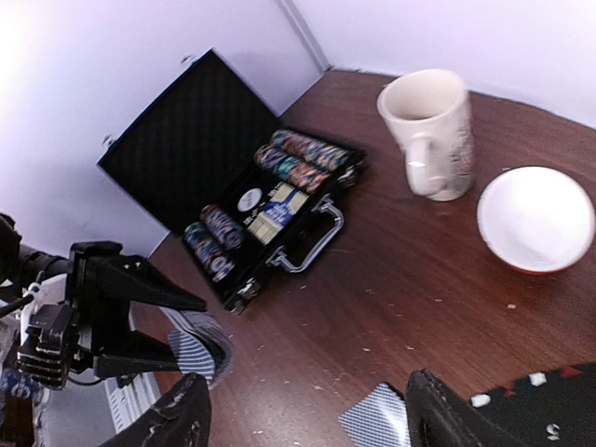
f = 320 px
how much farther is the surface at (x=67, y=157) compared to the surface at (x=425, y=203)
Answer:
~132 millimeters.
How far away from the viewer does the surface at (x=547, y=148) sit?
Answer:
~321 millimeters.
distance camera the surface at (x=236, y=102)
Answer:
~550 millimeters.
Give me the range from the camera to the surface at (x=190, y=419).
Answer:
~74 millimeters.
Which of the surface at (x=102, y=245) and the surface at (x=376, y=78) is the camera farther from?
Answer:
The surface at (x=376, y=78).
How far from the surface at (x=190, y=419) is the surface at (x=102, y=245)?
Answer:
~183 millimeters.
